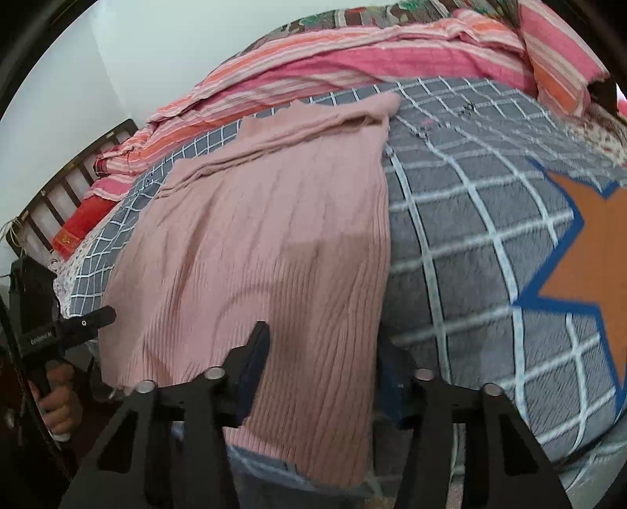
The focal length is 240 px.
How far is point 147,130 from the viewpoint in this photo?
2.221ft

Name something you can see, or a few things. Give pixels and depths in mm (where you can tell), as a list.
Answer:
- striped blanket [353,66]: 356 mm
- orange star [588,251]
- knit [254,254]: 146 mm

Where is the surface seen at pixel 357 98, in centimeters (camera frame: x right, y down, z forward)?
(7.2, -30.6, 35.7)

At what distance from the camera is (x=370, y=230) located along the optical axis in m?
0.121

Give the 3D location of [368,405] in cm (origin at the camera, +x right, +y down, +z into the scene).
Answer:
(2.0, 5.7, 8.6)

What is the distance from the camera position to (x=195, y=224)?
185 mm

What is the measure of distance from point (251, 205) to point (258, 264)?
62 millimetres

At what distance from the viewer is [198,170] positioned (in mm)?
307

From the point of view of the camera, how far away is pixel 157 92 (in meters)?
0.764

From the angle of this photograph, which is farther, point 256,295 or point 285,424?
point 256,295

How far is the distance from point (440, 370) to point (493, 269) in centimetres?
5.6

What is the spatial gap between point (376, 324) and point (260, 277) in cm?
7.0

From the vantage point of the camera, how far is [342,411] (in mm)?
87

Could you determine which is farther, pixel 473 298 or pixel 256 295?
pixel 256 295

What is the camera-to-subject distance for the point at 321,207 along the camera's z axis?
0.486 feet

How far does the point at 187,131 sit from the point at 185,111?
0.067 m

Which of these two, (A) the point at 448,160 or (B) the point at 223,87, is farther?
(B) the point at 223,87

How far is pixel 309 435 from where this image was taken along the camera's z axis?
0.089 metres
